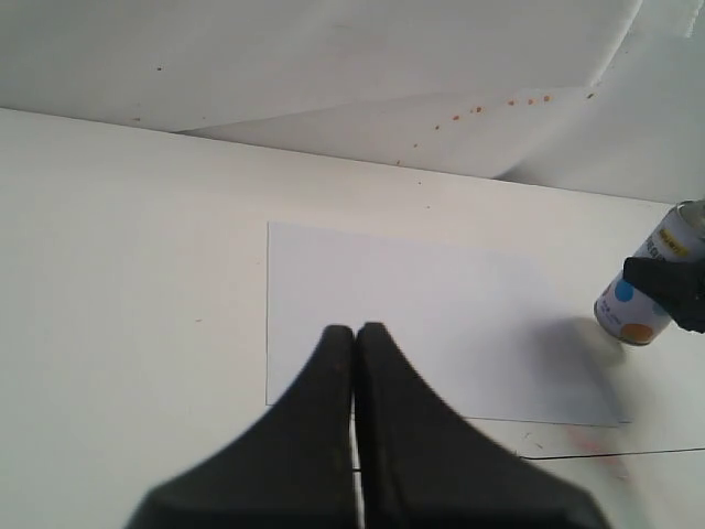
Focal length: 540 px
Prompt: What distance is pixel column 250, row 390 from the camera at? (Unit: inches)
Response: The depth is 15.5 in.

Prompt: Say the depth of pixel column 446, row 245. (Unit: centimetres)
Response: I'd say 60.4 cm.

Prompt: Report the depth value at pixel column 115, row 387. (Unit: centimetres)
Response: Roughly 36.7 cm from the viewpoint.

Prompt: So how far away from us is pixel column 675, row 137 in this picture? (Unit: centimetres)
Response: The camera is 76.6 cm from pixel column 675, row 137.

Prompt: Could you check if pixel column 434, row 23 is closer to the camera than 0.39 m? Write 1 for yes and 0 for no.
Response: 0

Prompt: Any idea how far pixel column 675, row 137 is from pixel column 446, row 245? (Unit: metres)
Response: It's about 0.411 m.

